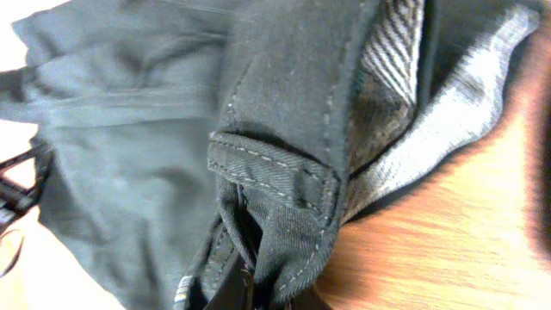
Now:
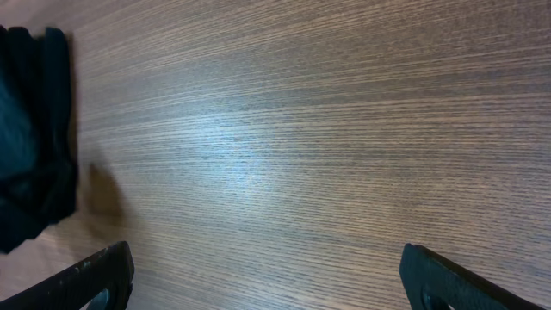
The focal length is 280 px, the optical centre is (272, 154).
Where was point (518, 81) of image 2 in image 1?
out of view
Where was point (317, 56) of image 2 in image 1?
out of view
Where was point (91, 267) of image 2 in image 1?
on the gripper
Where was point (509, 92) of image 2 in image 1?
out of view
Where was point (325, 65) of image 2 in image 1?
out of view
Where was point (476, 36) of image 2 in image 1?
out of view
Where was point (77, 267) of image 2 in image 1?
on the gripper
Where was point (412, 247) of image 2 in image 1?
on the gripper
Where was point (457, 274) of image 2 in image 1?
on the gripper
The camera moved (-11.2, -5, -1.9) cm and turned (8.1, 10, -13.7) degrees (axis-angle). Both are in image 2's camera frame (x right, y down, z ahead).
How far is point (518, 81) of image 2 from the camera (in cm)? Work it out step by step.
Match in image 1: out of view, so can't triangulate
Depth ≈ 15.6 cm
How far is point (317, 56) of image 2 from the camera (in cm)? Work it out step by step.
Match in image 1: out of view, so can't triangulate
Depth ≈ 20.9 cm
